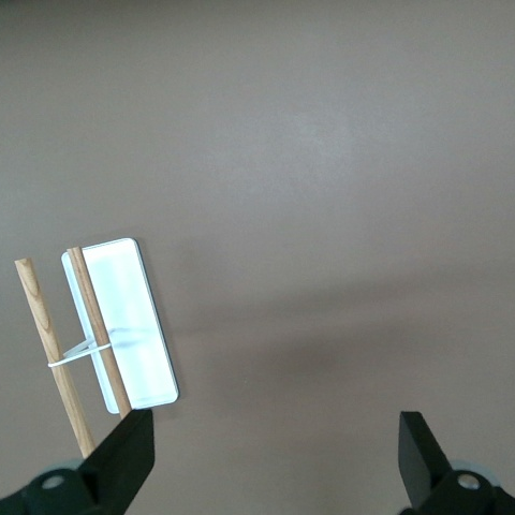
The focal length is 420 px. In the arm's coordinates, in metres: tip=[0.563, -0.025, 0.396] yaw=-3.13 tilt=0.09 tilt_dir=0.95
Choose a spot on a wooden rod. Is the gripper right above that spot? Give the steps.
Wooden rod: at (26, 270)
Spot straight below the gripper: (312, 261)
Error right in the image ≈ -0.301 m
Error up in the image ≈ 0.014 m (as if seen from straight overhead; perspective puts the point's pixel below the landing spot)
Image right, in the arm's axes = (cos(yaw), sin(yaw)) = (cos(-3.13), sin(-3.13)) = (-1.000, -0.012)
Image up, in the arm's axes = (-sin(yaw), cos(yaw)) = (0.012, -1.000)
Move = error right × image right + error up × image up = -0.301 × (-1.000, -0.012) + 0.014 × (0.012, -1.000) = (0.301, -0.010) m
Target = tip + move = (0.563, -0.025) + (0.301, -0.010) = (0.864, -0.035) m
Distance to move = √(0.301² + (-0.010)²) = 0.301 m
Lined up (within 0.02 m)? 0.301 ≥ 0.02, so no
